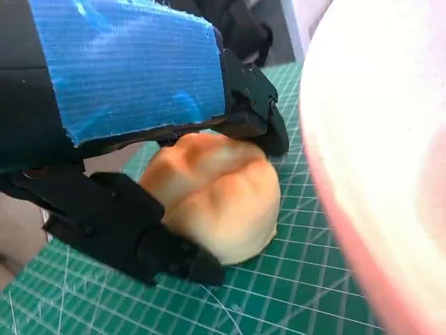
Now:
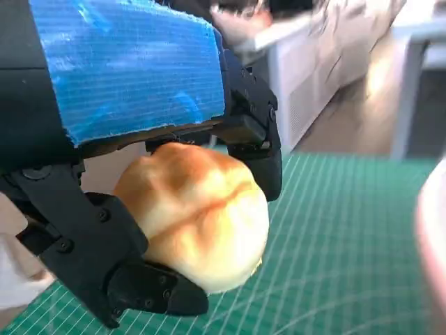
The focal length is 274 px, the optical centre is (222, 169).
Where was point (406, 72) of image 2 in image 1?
out of view
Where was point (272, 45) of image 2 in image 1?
out of view
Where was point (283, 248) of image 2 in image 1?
[290, 145]
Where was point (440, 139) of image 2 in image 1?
out of view
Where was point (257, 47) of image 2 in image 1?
out of view
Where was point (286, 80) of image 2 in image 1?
[302, 12]
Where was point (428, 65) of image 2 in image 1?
out of view
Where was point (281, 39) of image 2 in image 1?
out of view
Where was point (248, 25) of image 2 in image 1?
out of view
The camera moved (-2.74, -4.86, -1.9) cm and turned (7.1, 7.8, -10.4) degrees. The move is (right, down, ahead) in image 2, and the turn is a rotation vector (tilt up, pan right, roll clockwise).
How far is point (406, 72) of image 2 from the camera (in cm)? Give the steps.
In image 1: out of view, so can't triangulate
Depth by eye: about 101.5 cm
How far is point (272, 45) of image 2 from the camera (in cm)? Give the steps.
In image 1: out of view, so can't triangulate
Depth by eye: about 132.5 cm
